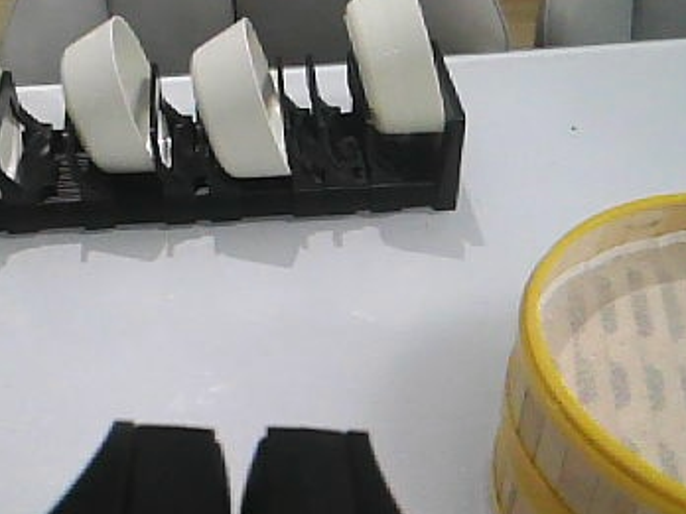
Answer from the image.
For this image, determine the depth of the point at (202, 318). (in centimetres)
Answer:
63.4
Range to the point at (621, 290), in centimetres?
Answer:
52.1
Between the point at (186, 361) and the point at (606, 18), which is at greater depth?
Answer:
point at (606, 18)
Calculate the distance from the point at (202, 318) to the point at (174, 457). (in centimetres)
Answer:
53.4
Say which is nearer to the lens: the point at (635, 402) or the point at (174, 457).
Answer:
point at (174, 457)
